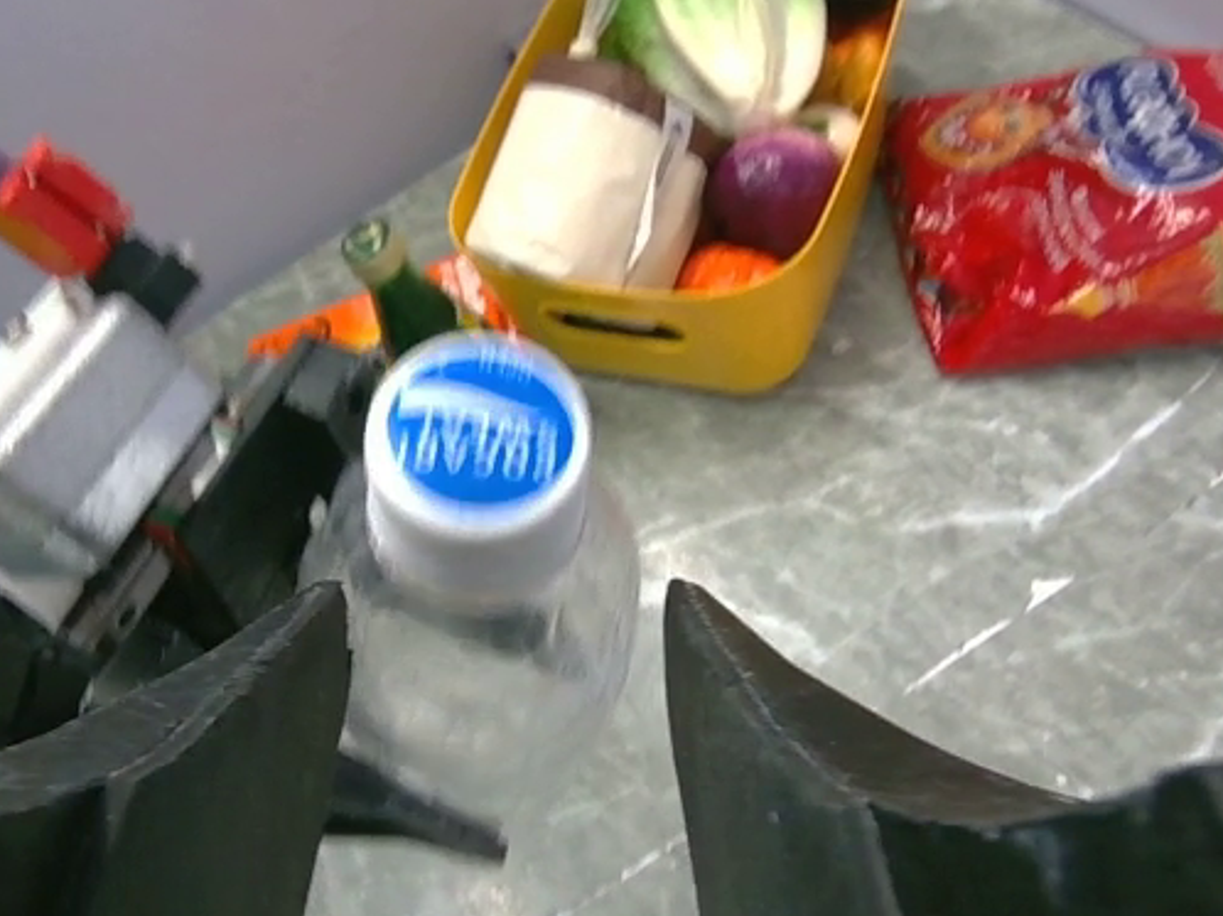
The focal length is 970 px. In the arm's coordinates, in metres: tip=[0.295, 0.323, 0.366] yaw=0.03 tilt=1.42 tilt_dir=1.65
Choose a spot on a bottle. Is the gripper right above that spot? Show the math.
Bottle: pixel (477, 541)
Going straight down, the gripper lands at: (501, 605)
Offset right in the picture ≈ 0.007 m, ignoring height (the point only appears left of the landing spot because of the viewpoint)
Offset up in the picture ≈ -0.005 m, ignoring height (the point only appears above the landing spot because of the viewpoint)
Picture right, in the arm's axes = (cos(yaw), sin(yaw)) = (cos(0.03), sin(0.03)) = (1.000, 0.030)
Picture up, in the arm's axes = (-sin(yaw), cos(yaw)) = (-0.030, 1.000)
Move = offset right × picture right + offset up × picture up = 0.007 × (1.000, 0.030) + (-0.005) × (-0.030, 1.000) = (0.007, -0.005) m
New position = tip + move = (0.295, 0.323) + (0.007, -0.005) = (0.302, 0.318) m
Length of the move = √(0.007² + (-0.005)²) = 0.009 m
Lined up (within 0.02 m)? 0.009 < 0.02, so yes
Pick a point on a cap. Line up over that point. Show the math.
Cap: pixel (477, 423)
Going straight down, the gripper lands at: (501, 605)
Offset right in the picture ≈ 0.008 m, ignoring height (the point only appears left of the landing spot because of the viewpoint)
Offset up in the picture ≈ 0.010 m
Picture right, in the arm's axes = (cos(yaw), sin(yaw)) = (cos(0.03), sin(0.03)) = (1.000, 0.030)
Picture up, in the arm's axes = (-sin(yaw), cos(yaw)) = (-0.030, 1.000)
Move = offset right × picture right + offset up × picture up = 0.008 × (1.000, 0.030) + 0.010 × (-0.030, 1.000) = (0.008, 0.010) m
New position = tip + move = (0.295, 0.323) + (0.008, 0.010) = (0.303, 0.333) m
Length of the move = √(0.008² + 0.010²) = 0.013 m
Lined up before the move (within 0.02 m)? 0.013 < 0.02, so yes
